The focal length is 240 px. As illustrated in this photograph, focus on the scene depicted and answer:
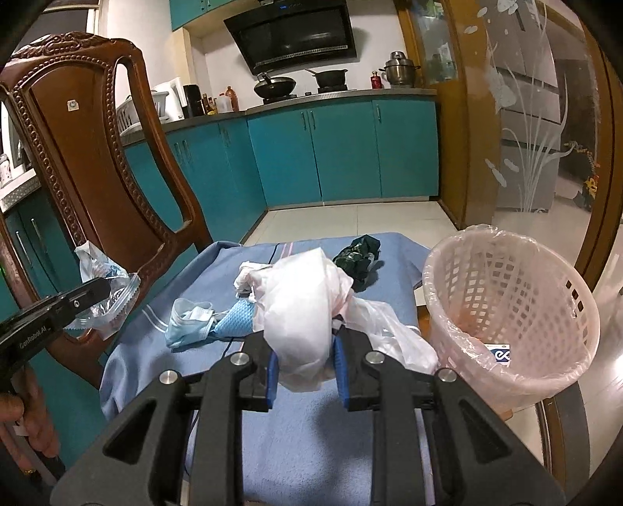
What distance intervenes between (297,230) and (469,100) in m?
1.22

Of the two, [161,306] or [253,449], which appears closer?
[253,449]

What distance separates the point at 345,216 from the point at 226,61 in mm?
1772

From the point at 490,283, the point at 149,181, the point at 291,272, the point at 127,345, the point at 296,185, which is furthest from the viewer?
the point at 296,185

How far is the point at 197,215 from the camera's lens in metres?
0.47

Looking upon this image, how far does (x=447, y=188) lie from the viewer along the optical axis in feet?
4.30

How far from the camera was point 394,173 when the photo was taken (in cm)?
145.4

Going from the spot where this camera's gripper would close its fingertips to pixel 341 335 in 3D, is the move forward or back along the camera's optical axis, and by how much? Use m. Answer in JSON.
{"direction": "back", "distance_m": 0.037}

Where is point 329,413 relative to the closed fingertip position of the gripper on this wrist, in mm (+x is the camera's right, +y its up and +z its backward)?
(19, -118, -63)

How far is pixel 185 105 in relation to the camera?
0.89 meters

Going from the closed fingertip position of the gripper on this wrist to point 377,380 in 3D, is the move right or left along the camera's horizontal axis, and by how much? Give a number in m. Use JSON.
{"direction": "right", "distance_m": 0.021}

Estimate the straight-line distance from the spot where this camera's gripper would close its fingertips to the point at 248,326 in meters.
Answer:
0.18

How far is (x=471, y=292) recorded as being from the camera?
350 mm

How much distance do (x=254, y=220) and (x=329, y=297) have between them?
1.53 meters

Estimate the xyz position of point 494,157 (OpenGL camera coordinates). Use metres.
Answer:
(0.740, 0.377, -0.683)

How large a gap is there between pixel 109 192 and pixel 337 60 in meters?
1.94

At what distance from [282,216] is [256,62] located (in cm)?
134.2

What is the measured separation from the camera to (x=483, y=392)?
17.2cm

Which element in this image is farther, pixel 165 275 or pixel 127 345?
pixel 165 275

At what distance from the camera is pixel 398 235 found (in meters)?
0.44

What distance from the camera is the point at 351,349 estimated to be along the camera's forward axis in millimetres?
84

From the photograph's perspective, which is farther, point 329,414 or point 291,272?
point 329,414

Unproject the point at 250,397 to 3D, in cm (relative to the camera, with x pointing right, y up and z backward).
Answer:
(-1.8, -4.4, -6.2)

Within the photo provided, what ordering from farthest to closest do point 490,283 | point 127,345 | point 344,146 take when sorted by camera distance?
point 344,146 > point 490,283 > point 127,345

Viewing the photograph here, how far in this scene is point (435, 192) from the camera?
146.4 cm

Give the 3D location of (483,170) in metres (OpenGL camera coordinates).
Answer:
(0.770, 0.361, -0.803)

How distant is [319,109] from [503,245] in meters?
1.37
